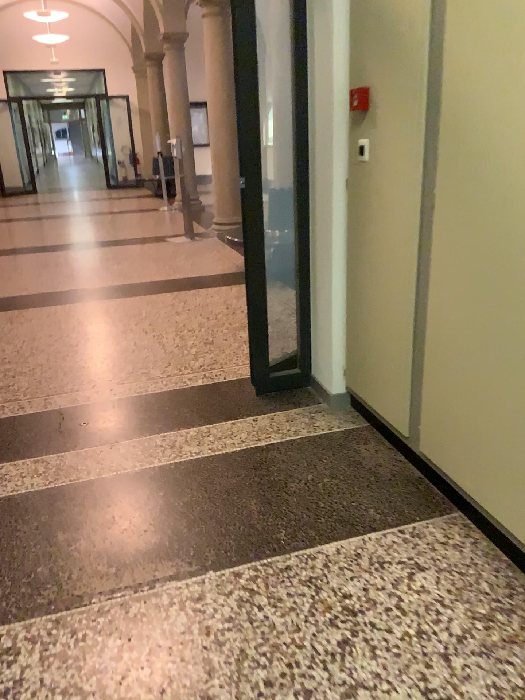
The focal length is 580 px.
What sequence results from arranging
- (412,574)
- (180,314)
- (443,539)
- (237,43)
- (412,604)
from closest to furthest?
(412,604), (412,574), (443,539), (237,43), (180,314)

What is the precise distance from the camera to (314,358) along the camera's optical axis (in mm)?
3250

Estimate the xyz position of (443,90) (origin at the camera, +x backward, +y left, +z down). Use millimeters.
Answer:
(-1904, -595, -825)

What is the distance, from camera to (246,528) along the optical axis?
2.17 metres

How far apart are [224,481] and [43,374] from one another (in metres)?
1.72

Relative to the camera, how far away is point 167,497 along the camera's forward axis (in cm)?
237

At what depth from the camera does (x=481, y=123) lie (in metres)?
1.73

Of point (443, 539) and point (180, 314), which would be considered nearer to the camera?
point (443, 539)

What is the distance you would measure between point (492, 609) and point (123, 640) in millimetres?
1116

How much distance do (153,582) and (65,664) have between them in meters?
0.36

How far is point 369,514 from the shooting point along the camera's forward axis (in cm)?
222

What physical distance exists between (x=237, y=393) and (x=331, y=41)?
1.81 metres

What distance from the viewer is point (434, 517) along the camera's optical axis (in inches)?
86.0

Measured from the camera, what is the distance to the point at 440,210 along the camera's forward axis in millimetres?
2010

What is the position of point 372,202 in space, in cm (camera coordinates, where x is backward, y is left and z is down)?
(-248, -47, -60)

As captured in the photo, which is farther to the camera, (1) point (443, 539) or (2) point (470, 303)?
(1) point (443, 539)

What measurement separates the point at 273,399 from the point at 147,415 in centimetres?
68

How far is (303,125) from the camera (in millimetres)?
2811

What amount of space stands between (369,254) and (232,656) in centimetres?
168

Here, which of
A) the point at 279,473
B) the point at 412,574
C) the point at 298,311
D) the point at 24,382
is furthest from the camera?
the point at 24,382

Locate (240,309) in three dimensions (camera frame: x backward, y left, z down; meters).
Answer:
(-4.64, 0.17, -0.27)

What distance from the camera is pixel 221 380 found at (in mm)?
3445

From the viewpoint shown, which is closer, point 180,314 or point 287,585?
point 287,585
